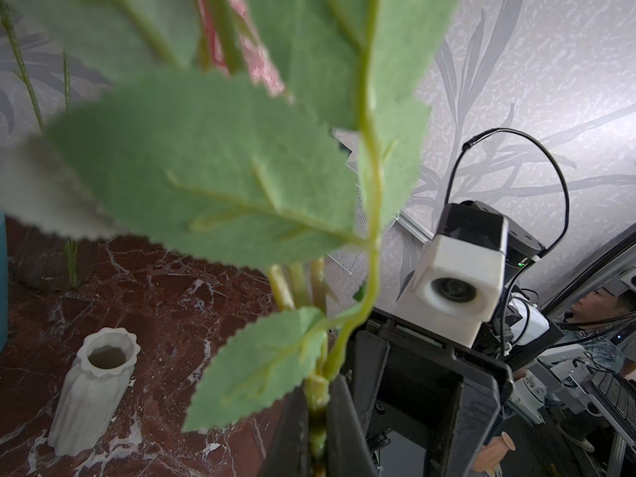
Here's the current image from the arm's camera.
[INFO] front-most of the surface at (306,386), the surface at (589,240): The surface at (306,386)
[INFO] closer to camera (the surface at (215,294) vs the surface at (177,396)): The surface at (177,396)
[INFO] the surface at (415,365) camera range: 164 mm
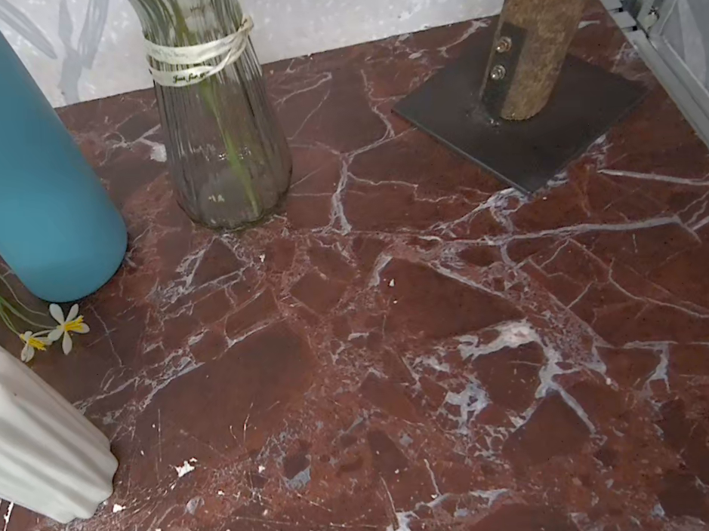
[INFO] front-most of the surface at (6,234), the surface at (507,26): The surface at (6,234)
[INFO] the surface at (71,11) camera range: 485 mm
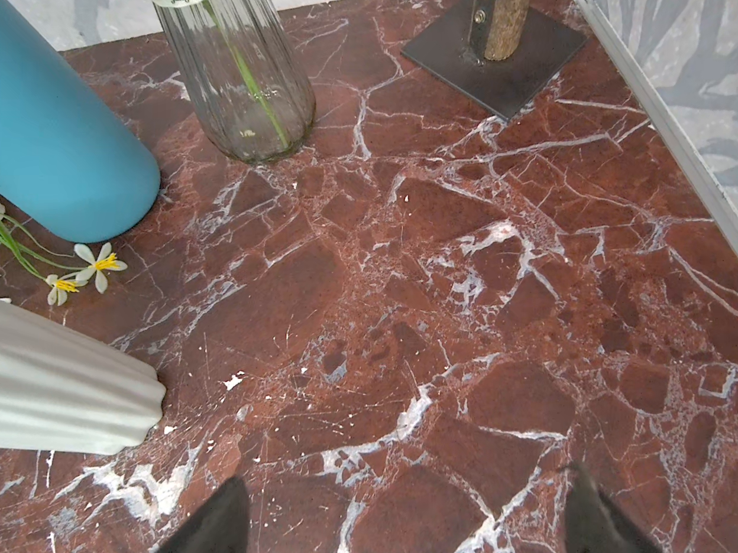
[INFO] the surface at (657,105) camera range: 422 mm
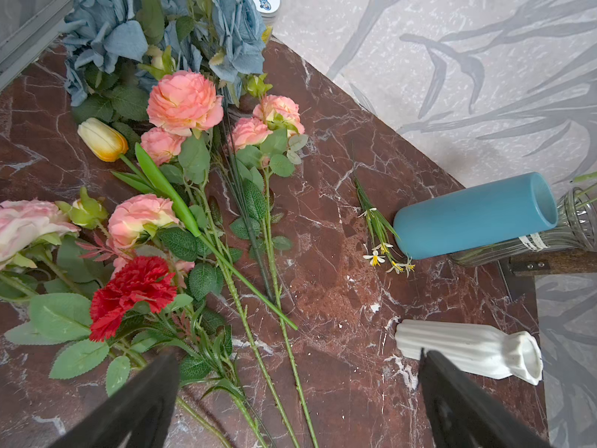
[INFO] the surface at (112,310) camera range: 196 mm
